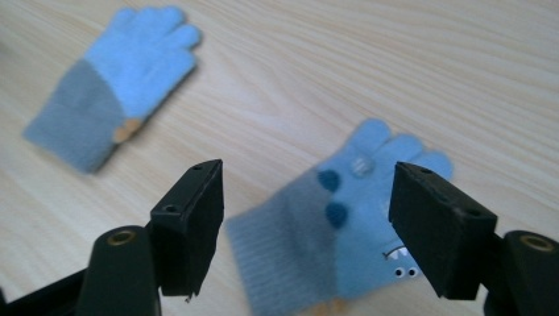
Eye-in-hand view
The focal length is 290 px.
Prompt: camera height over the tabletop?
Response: It's 170 millimetres up.

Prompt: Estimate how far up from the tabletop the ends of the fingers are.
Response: I'd estimate 61 millimetres.

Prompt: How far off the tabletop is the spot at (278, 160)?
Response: Its height is 0 millimetres.

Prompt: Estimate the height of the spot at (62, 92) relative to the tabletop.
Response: It's 16 millimetres up.

